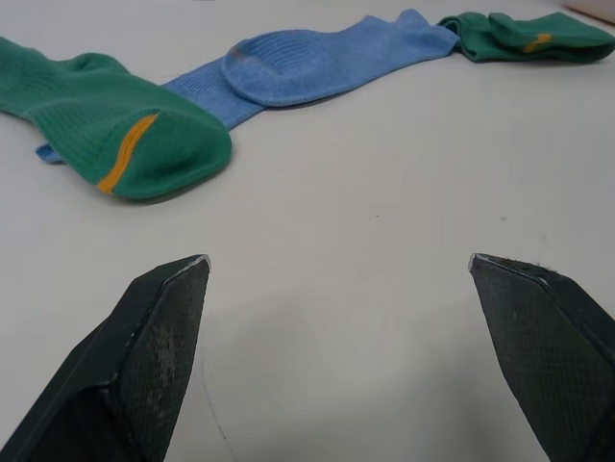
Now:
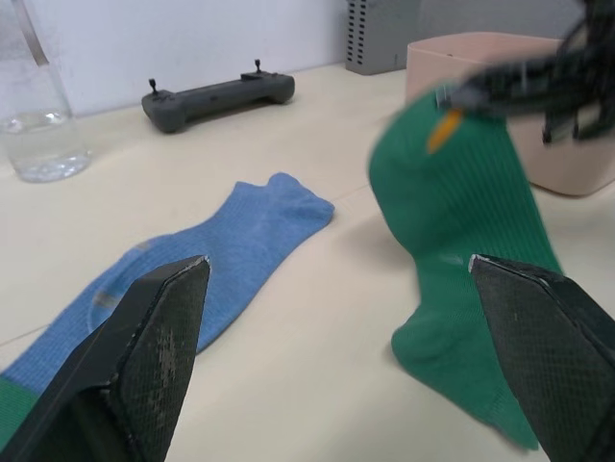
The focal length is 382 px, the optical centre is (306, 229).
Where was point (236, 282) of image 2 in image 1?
[349, 72]
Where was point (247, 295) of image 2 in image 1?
[356, 81]
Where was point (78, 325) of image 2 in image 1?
[213, 70]
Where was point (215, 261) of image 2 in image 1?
[334, 55]
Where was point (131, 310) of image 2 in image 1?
on the gripper
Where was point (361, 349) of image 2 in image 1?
[454, 130]
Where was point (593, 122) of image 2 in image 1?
out of view
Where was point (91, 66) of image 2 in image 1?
out of view
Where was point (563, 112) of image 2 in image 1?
out of view
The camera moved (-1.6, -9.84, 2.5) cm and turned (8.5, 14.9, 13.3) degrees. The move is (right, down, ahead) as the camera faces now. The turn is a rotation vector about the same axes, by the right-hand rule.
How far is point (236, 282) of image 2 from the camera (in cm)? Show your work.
Same point in image 1: (349, 72)
Lens distortion: small
Corrected for the turn = (349, 72) rotated by (-8.5, -14.9, -13.3) degrees = (220, 139)
Disparity in y = 139 - 282 = -143 px
Pixels from centre = 139 - 229 = -90 px
Depth = (focal length × move down - pixels from centre × move ahead) / disparity = (382 × (-9.84) - (-90) × 2.5) / (-143) = (-3758.88 - (-225)) / (-143) = -3533.88 / (-143) = 24.7 cm
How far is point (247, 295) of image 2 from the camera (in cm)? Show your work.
Same point in image 1: (356, 81)
Lens distortion: small
Corrected for the turn = (356, 81) rotated by (-8.5, -14.9, -13.3) degrees = (229, 146)
Disparity in y = 146 - 295 = -149 px
Pixels from centre = 146 - 229 = -83 px
Depth = (focal length × move down - pixels from centre × move ahead) / disparity = (382 × (-9.84) - (-83) × 2.5) / (-149) = (-3758.88 - (-207.5)) / (-149) = -3551.38 / (-149) = 23.8 cm
